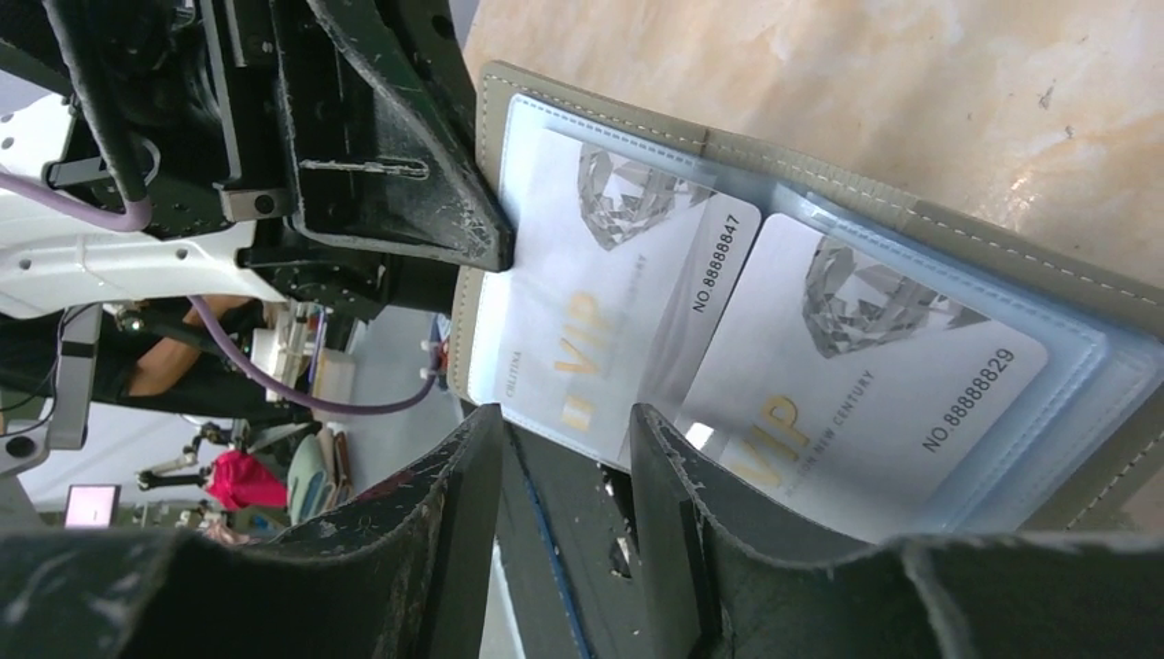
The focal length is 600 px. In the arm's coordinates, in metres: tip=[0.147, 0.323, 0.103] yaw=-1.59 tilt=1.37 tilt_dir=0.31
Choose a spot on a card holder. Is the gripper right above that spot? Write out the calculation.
Card holder: pixel (879, 206)
Going straight down, the gripper lands at: (804, 442)
Gap right in the image ≈ 0.072 m
Gap up in the image ≈ 0.033 m
Image right, in the arm's axes = (cos(yaw), sin(yaw)) = (cos(-1.59), sin(-1.59)) = (-0.019, -1.000)
Image up, in the arm's axes = (-sin(yaw), cos(yaw)) = (1.000, -0.019)
Move = gap right · image right + gap up · image up = 0.072 · (-0.019, -1.000) + 0.033 · (1.000, -0.019) = (0.032, -0.073) m
New position = tip + move = (0.147, 0.323) + (0.032, -0.073) = (0.179, 0.250) m
Distance to move = √(0.032² + (-0.073)²) = 0.080 m
Lined up (within 0.02 m)? 0.080 ≥ 0.02, so no
